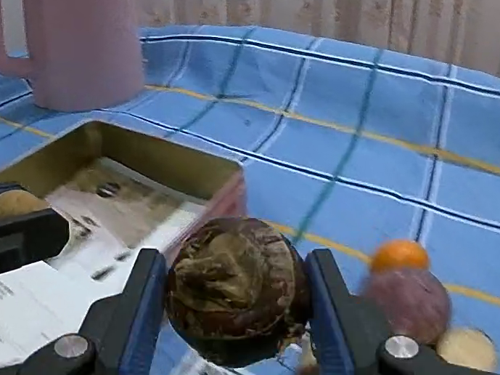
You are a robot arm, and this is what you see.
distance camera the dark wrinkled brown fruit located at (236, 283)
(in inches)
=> 4.1 inches
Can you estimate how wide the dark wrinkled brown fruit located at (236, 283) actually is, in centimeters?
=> 3.6 centimeters
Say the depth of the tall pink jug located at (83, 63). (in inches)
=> 18.1 inches
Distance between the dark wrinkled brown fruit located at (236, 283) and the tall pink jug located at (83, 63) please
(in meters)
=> 0.409 meters
